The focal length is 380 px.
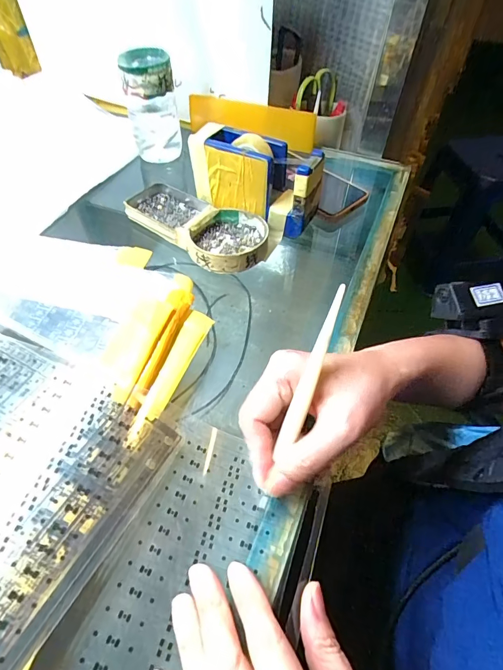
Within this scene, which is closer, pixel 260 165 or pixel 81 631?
pixel 81 631

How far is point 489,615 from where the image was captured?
212mm

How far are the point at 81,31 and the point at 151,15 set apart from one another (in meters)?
0.145

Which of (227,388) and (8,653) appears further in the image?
(227,388)

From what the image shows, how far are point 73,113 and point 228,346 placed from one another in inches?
18.39

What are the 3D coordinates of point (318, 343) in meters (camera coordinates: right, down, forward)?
(0.040, 0.005, 0.228)

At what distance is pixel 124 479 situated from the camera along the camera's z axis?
0.231m

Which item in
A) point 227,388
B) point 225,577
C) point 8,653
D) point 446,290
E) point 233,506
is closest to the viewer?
point 8,653

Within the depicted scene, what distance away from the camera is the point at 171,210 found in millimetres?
448

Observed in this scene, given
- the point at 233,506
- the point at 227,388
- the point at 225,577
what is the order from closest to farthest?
1. the point at 225,577
2. the point at 233,506
3. the point at 227,388

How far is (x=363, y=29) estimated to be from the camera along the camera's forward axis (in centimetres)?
52.8

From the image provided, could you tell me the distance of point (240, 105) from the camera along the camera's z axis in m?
0.541

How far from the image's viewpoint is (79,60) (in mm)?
638

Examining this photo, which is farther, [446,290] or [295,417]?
[446,290]

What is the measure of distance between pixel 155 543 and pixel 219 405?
0.253 m

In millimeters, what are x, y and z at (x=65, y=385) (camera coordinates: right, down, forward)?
(-127, 34, 257)

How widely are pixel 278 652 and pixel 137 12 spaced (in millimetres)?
739

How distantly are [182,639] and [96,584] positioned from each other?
0.054 metres

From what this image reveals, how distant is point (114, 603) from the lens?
0.201 m

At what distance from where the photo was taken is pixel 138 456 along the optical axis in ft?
0.793

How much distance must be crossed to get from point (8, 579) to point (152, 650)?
0.083 m

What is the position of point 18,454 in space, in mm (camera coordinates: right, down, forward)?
(-140, 72, 227)

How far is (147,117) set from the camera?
484mm
